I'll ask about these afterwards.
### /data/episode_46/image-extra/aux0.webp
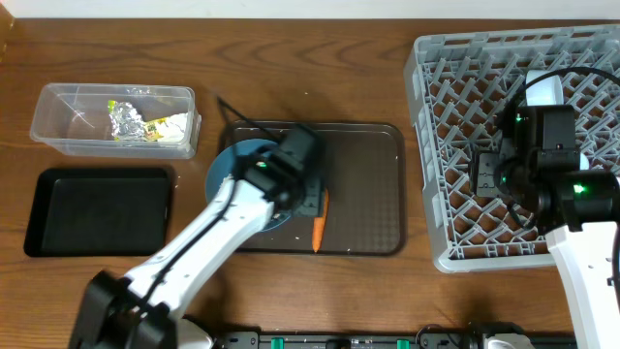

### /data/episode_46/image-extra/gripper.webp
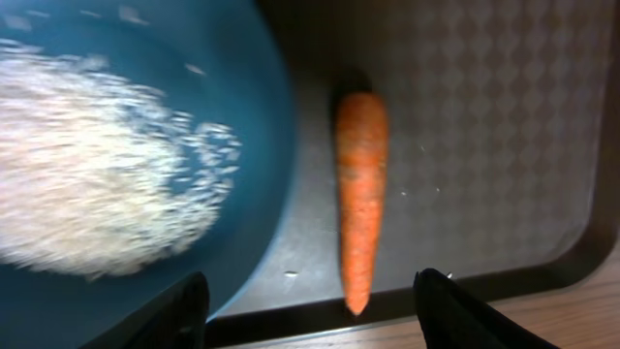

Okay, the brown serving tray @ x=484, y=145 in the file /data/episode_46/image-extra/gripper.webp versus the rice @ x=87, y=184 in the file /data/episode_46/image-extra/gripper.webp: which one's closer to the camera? The rice
